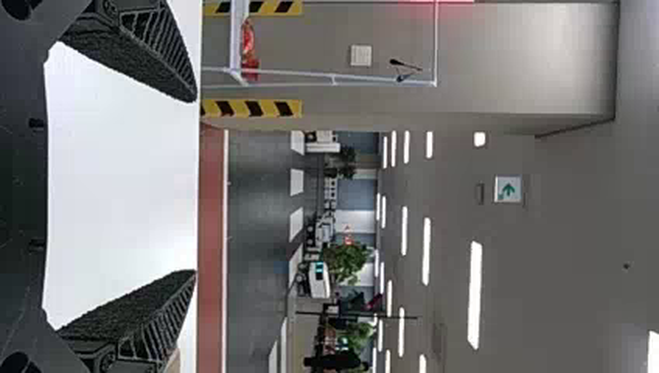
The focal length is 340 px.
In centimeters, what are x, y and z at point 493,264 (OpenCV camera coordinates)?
(178.1, 87.0, 364.3)

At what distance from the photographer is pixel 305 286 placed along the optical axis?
7717 millimetres

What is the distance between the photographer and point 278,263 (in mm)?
5877

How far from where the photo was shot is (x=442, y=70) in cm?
205.6

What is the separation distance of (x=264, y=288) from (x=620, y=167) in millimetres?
4285

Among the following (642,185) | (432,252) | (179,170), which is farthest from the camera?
(432,252)

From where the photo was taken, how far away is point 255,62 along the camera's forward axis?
199.8cm

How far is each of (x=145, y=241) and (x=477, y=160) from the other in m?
4.237

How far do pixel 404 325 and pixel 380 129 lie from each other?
258.77 inches

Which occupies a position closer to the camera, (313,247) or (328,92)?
(328,92)

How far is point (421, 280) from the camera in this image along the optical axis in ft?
22.143

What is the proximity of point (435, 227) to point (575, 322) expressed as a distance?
3691mm

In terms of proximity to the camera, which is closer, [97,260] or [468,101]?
[97,260]

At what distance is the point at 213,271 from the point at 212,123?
1.297 m

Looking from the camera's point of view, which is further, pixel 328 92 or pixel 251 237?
pixel 251 237

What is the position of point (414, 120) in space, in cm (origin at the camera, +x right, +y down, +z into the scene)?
(58.6, -44.8, 233.2)

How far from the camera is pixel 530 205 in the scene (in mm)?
2924

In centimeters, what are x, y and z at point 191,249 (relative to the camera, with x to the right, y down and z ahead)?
(-25.0, 11.7, 60.9)

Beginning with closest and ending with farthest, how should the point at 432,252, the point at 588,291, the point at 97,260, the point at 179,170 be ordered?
the point at 97,260, the point at 179,170, the point at 588,291, the point at 432,252

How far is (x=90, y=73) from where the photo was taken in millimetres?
368

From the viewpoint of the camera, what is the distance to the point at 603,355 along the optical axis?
2056mm

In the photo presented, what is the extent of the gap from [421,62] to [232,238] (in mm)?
2488

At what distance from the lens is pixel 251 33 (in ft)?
6.236
